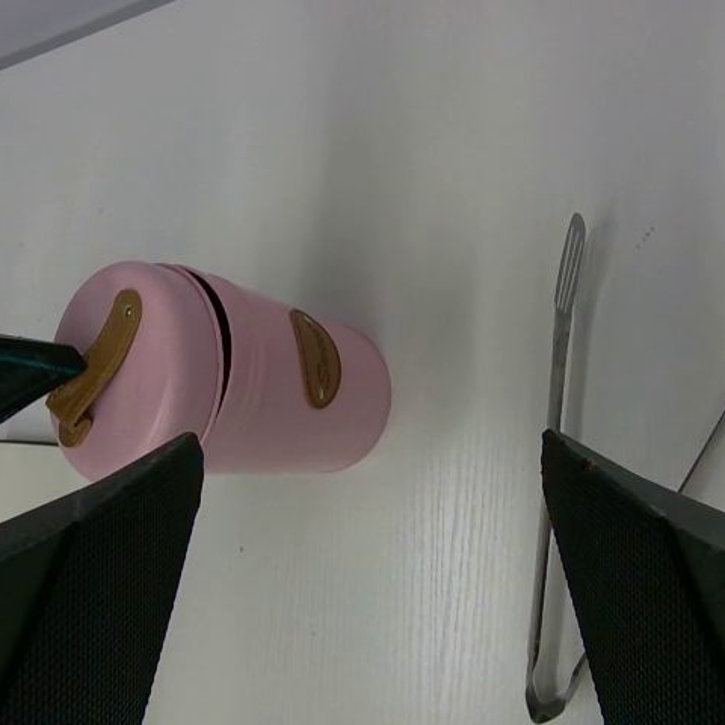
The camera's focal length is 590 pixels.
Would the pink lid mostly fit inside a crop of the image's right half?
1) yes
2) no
2
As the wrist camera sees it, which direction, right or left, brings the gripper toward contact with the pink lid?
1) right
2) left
2
